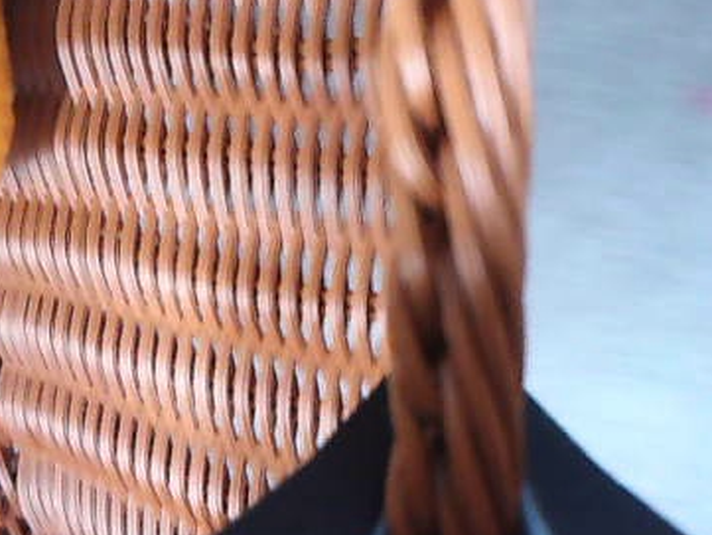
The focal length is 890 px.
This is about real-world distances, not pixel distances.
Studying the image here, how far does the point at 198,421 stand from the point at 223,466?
0.46 inches

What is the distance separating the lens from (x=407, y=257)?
0.283 feet

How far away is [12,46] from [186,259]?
0.225ft

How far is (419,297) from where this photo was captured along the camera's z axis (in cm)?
8.7

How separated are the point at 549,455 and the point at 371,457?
2.0 centimetres

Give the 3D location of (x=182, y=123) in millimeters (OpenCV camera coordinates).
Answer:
(-37, -31, 194)

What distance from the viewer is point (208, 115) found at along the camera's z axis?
19.0 cm

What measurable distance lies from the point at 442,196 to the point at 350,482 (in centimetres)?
3.1

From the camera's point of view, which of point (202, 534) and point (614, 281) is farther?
point (614, 281)

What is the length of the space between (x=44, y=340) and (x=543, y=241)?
0.551 ft

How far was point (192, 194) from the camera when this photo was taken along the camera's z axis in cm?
19.5

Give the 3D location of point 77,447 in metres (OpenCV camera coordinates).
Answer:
(-0.066, 0.043, 0.228)

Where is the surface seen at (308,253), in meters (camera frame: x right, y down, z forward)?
(-0.009, -0.003, 0.182)

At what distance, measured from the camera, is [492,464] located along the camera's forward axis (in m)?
0.088

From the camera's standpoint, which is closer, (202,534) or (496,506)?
(496,506)

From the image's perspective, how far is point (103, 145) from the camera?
0.207 metres

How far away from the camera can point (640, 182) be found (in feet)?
0.990

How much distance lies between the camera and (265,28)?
17.8cm

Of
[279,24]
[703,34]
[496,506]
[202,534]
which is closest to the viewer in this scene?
[496,506]

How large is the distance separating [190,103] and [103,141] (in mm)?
27

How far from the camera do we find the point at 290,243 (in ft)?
0.602

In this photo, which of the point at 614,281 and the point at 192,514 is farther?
the point at 614,281

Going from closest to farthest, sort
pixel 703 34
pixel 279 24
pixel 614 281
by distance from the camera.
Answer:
pixel 279 24 < pixel 703 34 < pixel 614 281
